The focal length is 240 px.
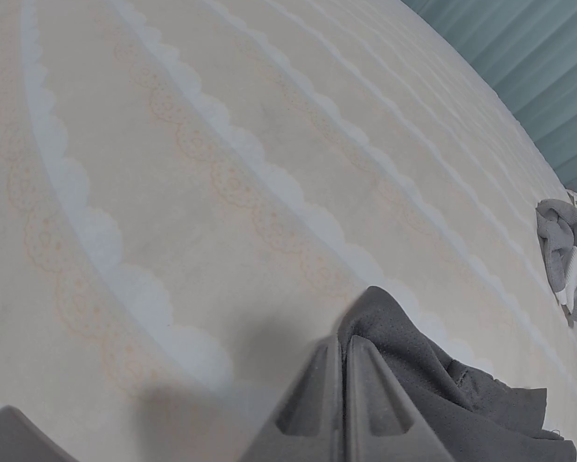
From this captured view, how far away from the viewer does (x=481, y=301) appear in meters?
0.135

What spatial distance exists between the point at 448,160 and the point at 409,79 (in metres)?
0.131

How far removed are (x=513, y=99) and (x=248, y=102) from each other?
4.916ft

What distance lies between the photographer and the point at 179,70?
12.5 centimetres

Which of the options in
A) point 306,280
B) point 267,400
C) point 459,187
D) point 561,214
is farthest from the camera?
point 561,214

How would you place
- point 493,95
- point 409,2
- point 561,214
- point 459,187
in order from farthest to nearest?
point 409,2 → point 493,95 → point 561,214 → point 459,187

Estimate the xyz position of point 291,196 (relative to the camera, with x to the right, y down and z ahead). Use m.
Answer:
(0.001, -0.017, 0.118)

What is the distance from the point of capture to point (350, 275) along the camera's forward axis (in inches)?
4.40

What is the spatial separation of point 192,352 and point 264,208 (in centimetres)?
6.5

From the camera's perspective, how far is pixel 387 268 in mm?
120

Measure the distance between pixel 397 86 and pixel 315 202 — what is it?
0.202 m

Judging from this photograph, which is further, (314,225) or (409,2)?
(409,2)

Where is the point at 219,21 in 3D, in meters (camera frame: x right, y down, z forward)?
(-0.064, -0.165, 0.156)

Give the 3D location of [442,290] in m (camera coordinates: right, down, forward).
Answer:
(0.092, 0.038, 0.127)

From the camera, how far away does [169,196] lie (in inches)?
3.88

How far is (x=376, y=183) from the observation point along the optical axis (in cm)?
14.3

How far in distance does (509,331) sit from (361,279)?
0.151 m

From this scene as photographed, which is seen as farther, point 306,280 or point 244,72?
point 244,72

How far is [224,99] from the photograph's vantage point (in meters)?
0.127

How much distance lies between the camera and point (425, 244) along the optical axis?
13.7cm

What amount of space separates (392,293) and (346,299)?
28mm

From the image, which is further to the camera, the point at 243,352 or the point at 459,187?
the point at 459,187

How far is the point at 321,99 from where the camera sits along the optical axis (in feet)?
0.516
